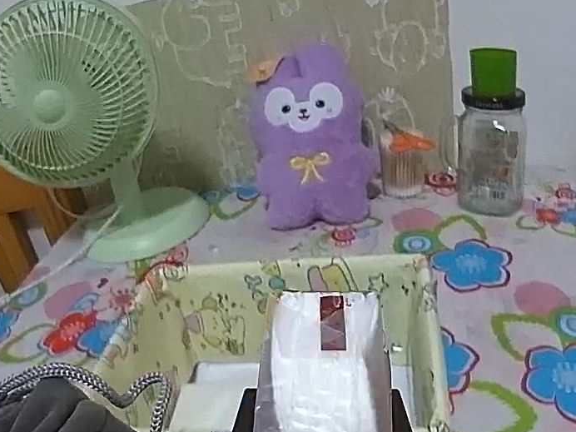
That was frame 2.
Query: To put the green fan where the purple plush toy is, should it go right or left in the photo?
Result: right
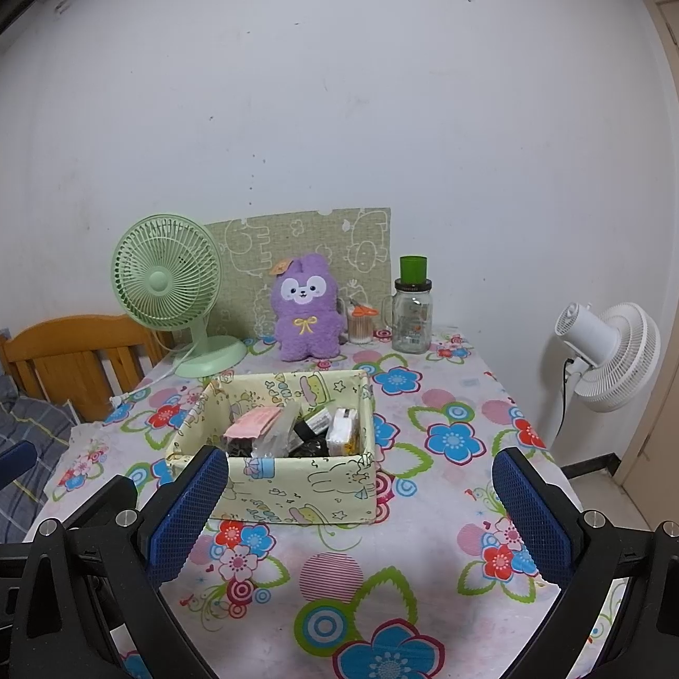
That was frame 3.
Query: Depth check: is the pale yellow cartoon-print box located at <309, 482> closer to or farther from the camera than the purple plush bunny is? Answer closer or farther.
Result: closer
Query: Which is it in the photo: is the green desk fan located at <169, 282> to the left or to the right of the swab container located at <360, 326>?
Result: left
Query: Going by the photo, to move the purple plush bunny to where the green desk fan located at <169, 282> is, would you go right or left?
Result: left
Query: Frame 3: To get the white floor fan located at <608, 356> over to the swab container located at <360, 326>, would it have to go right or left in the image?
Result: left
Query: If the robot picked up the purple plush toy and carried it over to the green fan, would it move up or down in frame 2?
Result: up
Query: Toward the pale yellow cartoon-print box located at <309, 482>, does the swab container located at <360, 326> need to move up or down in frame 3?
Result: down
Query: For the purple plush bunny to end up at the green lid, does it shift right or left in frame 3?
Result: right
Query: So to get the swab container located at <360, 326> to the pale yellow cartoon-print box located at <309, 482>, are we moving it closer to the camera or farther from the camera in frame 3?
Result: closer
